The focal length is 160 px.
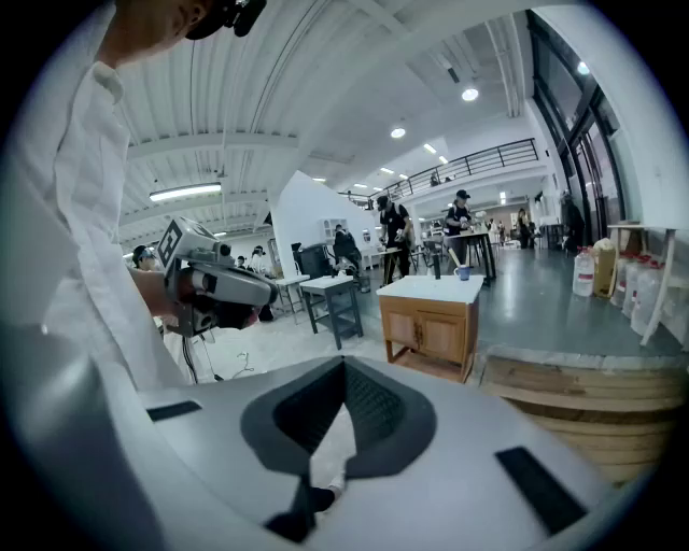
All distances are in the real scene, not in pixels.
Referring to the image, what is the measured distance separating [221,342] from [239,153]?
3.23 m

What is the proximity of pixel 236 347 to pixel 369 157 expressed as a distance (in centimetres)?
908.7

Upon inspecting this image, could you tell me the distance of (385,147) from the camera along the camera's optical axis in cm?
626.2

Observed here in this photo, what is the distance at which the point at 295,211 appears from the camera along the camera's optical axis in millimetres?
3990

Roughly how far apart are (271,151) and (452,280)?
9.609 ft

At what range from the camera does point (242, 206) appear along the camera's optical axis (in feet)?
12.24

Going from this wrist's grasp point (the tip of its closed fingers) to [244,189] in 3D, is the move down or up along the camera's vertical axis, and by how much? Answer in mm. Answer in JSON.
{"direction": "up", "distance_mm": 2015}

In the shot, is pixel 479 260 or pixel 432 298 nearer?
pixel 432 298

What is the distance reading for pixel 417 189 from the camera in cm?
646.3

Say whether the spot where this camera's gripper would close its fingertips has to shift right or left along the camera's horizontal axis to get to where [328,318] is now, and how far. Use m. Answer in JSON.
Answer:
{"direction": "left", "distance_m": 0.265}

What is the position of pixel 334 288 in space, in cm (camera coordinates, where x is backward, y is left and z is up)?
(-172.3, 14.3, -10.8)

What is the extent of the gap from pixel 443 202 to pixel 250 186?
272.25 inches

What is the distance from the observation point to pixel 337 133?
5.19 m

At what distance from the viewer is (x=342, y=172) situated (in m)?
8.20

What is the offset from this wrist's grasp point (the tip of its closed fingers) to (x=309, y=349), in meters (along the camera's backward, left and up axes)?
(-1.830, 0.477, -0.842)

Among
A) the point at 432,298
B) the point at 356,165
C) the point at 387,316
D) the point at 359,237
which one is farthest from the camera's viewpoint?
the point at 356,165

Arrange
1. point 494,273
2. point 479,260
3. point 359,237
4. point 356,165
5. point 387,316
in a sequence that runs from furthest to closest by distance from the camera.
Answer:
point 356,165
point 359,237
point 479,260
point 494,273
point 387,316

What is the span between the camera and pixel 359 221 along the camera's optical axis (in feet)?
18.80

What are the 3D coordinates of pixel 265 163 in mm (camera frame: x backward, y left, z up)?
(-2255, 1408, 1987)

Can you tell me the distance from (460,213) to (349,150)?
6.67 meters

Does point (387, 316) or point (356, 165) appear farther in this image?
point (356, 165)

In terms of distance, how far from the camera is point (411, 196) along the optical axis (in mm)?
6165

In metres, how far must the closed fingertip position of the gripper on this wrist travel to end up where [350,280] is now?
1.76

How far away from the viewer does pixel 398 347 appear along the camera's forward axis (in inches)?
59.87

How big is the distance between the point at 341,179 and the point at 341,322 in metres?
8.96

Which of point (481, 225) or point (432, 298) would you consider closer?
point (432, 298)

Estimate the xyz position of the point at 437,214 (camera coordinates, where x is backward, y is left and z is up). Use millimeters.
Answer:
(-6416, -4010, 2868)
